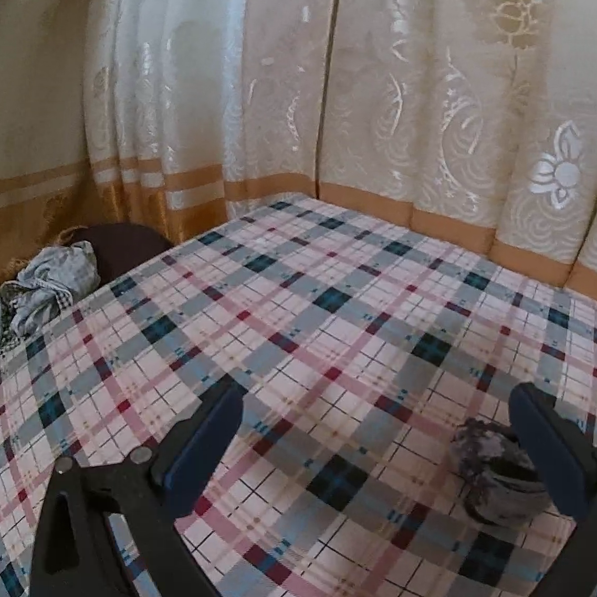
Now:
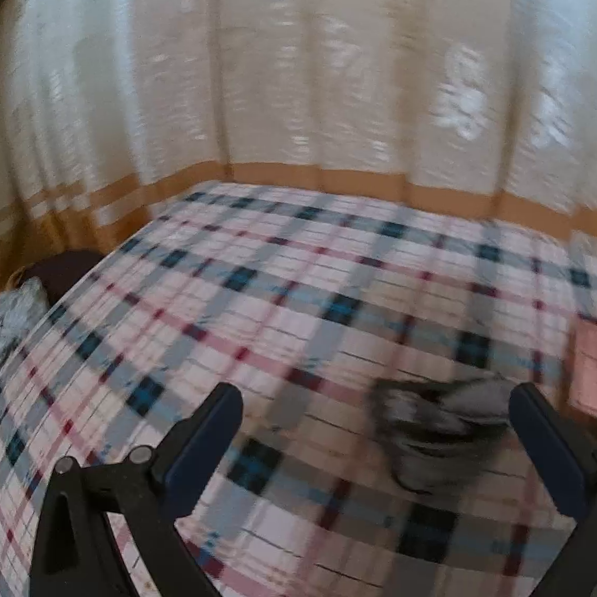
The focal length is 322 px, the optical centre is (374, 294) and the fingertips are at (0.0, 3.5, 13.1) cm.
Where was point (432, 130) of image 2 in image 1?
[527, 194]
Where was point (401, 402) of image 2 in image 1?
[492, 441]
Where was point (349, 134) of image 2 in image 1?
[449, 181]
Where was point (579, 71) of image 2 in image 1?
out of view
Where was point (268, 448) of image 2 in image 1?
[353, 467]
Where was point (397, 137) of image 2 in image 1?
[493, 193]
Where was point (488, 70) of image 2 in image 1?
[585, 148]
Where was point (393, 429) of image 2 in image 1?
[483, 464]
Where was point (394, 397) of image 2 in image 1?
[485, 436]
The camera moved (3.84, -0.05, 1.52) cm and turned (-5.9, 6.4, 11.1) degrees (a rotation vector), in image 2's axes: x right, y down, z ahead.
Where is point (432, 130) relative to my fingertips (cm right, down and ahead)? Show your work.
Match in image 1: (527, 194)
Lens distortion: too large to triangulate
Estimated depth ~ 25.1 cm
Right of the camera ~ 5.0 cm
Down from the camera ~ -14.3 cm
From the fingertips = (right, down, depth) - fingertips = (5.0, -14.3, 25.1) - (0.0, 3.5, 13.1) = (5.0, -17.8, 12.0) cm
Between the fingers? no
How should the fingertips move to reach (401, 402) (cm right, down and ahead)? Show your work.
Match in image 1: (492, 441)
Lens distortion: too large to triangulate
Estimated depth ~ 12.2 cm
Right of the camera ~ 1.1 cm
Down from the camera ~ 4.3 cm
From the fingertips = (right, down, depth) - fingertips = (1.1, 4.3, 12.2) - (0.0, 3.5, 13.1) = (1.1, 0.8, -0.9) cm
Between the fingers? yes
